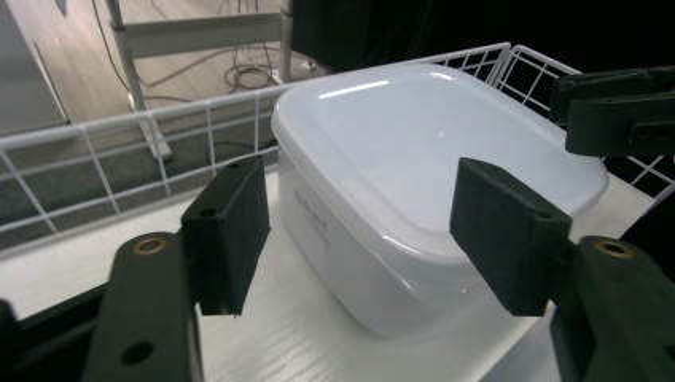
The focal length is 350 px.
Prompt: How far is the spot at (59, 255) from where the picture was taken in inches?
Response: 6.3 in.

Prompt: What is the range offset of the spot at (164, 94) behind the spot at (40, 346) in inches?
Response: 63.5 in.

Prompt: Work out how far the spot at (515, 292) is from the camera's viewpoint. (in inches)
Response: 2.9 in.

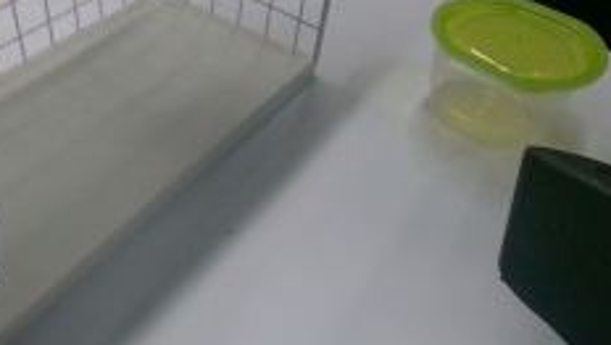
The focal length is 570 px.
Prompt: How far is the spot at (375, 233) from where the picture was taken in inches?
Response: 13.1 in.

Prompt: Work out how far the spot at (256, 212) is from the camera's viewpoint. (in inches)
Response: 12.9 in.

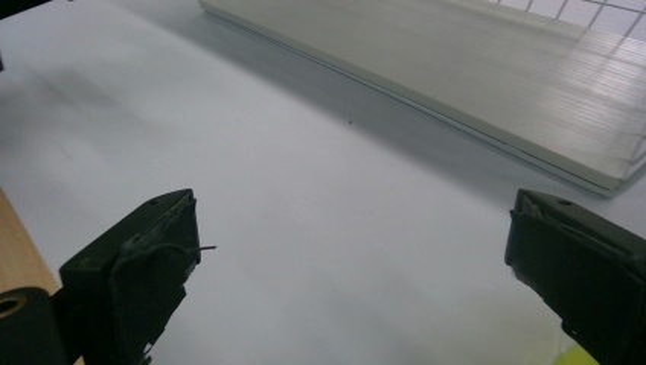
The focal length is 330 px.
Prompt: How far is the spot at (630, 19) from where the picture was taken in inches?
Response: 11.8 in.

Prompt: Work out how far the spot at (92, 192) is from the camera's viewpoint. (in inches)
Response: 8.7 in.

